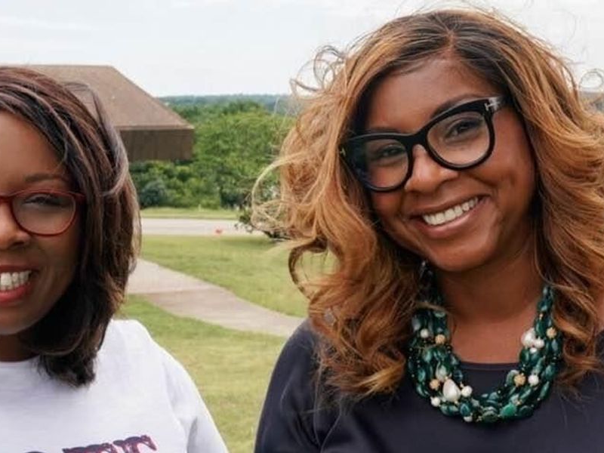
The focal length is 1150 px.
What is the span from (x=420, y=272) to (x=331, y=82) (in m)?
0.44

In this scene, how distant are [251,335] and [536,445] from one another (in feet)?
35.1

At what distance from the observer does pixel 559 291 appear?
7.56ft

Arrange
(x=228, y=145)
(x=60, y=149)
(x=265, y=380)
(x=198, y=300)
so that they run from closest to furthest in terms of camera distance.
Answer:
(x=60, y=149) < (x=265, y=380) < (x=198, y=300) < (x=228, y=145)

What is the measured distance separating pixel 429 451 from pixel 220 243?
22.3 meters

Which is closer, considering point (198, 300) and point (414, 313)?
point (414, 313)

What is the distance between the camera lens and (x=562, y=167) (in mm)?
2260

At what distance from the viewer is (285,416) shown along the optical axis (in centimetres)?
241

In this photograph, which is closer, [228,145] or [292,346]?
[292,346]

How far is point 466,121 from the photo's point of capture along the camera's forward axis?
2.19 metres

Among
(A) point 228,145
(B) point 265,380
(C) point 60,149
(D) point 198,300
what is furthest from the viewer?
(A) point 228,145

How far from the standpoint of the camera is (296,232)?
8.16 feet

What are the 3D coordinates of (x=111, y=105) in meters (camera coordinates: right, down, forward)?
(-2.36, -1.50, 14.19)

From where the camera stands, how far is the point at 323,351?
2.42 metres

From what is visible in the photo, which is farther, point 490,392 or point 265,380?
point 265,380

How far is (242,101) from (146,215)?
1098 cm

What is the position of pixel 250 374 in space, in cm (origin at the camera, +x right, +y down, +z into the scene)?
(-44, 127, 987)

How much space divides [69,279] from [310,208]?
0.52 m

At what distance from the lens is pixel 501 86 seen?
2246mm

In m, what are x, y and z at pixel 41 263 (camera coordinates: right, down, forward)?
(-0.48, 0.07, 2.13)

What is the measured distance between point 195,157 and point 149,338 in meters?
35.2

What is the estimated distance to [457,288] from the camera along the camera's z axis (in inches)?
93.5

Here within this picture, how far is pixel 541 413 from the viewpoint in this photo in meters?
2.20
